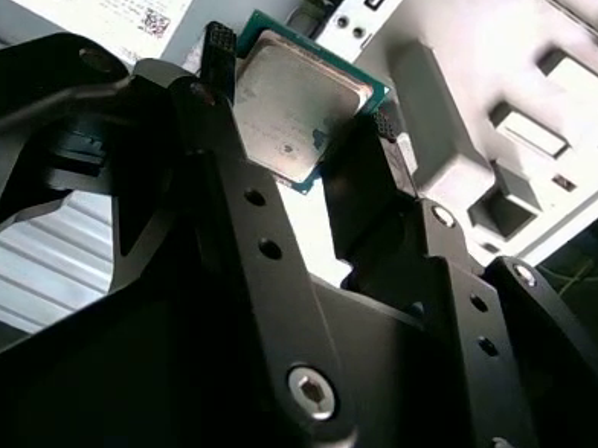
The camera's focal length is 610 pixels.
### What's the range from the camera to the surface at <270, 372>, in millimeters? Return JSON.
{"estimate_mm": 66}

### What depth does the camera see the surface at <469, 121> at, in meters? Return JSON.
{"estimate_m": 0.432}

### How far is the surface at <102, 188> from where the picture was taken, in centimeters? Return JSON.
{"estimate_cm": 10.8}

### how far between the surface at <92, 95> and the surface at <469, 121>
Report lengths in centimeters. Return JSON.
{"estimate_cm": 37.2}

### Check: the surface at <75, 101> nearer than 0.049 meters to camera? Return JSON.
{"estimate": false}

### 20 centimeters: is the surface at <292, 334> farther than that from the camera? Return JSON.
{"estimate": false}

